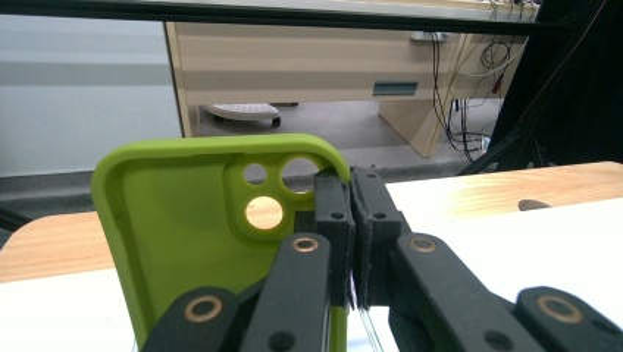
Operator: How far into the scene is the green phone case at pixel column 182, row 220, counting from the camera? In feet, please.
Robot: 0.4 ft
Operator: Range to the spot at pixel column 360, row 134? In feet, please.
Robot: 6.2 ft
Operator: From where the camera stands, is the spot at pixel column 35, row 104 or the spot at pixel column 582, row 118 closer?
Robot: The spot at pixel column 35, row 104
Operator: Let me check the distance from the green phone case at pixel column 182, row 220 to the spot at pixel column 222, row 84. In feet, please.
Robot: 4.0 ft
